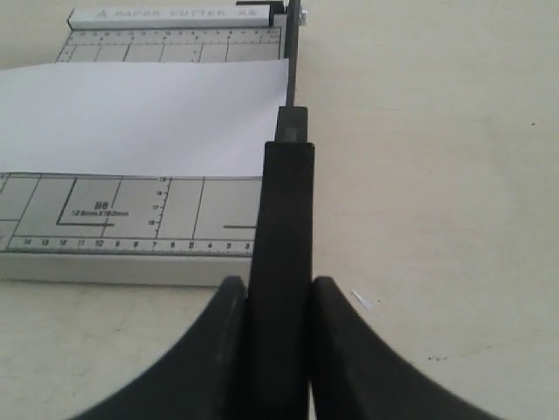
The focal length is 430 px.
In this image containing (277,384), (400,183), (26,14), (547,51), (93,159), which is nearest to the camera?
(277,384)

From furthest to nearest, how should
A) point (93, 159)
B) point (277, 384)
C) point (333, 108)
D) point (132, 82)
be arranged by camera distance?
1. point (333, 108)
2. point (132, 82)
3. point (93, 159)
4. point (277, 384)

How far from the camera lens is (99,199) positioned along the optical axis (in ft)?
0.83

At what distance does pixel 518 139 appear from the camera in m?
0.31

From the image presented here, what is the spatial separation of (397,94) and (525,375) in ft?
0.70

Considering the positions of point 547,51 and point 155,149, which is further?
point 547,51

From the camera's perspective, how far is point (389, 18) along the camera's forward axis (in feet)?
1.33

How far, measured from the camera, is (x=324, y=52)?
1.249 feet

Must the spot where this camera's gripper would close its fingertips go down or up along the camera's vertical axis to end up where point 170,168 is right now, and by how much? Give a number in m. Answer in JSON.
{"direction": "up", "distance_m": 0.046}

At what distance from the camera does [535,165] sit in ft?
0.96

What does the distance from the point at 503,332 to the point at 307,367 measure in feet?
0.65

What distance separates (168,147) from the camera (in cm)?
27.4

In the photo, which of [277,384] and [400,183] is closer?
[277,384]

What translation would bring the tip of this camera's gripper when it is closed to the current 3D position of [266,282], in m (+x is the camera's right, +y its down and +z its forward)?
(-0.002, -0.009, -0.012)

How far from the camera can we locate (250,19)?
34.0 cm

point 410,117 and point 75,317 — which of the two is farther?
point 410,117

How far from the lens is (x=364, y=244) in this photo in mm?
266

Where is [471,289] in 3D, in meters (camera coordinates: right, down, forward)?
(0.109, 0.055, 0.245)

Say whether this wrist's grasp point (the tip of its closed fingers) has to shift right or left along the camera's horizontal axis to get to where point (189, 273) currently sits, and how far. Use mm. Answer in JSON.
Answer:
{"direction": "left", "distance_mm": 49}

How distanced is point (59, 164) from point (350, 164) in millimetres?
190

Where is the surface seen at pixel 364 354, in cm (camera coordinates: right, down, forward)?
(1.6, 2.9, 7.8)

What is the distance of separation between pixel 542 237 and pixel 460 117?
0.349 ft

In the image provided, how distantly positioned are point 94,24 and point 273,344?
342 mm

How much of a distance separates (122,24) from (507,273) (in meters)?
0.33

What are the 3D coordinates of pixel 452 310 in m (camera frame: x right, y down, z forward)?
(0.096, 0.065, 0.239)

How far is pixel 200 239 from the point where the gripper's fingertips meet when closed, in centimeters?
12.0

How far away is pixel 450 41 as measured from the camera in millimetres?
378
